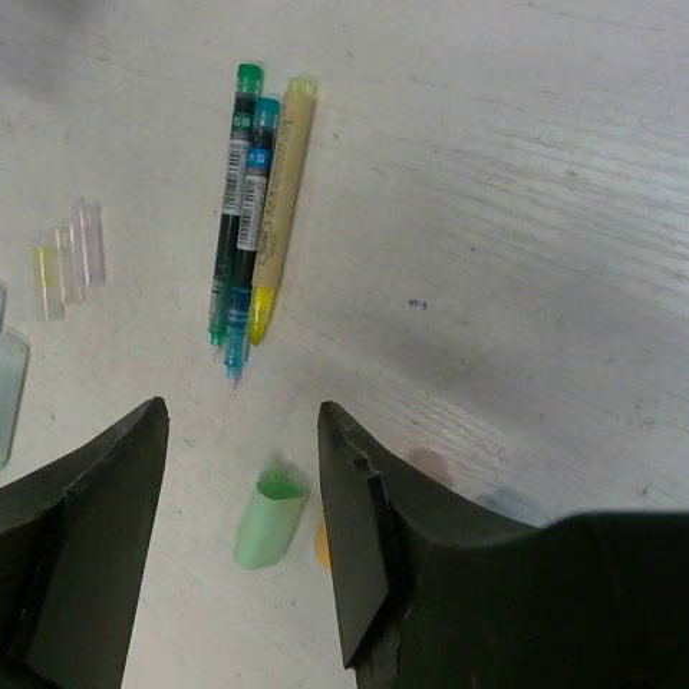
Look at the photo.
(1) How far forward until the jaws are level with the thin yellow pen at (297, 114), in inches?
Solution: 4.8
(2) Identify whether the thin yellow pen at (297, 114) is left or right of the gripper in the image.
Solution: right
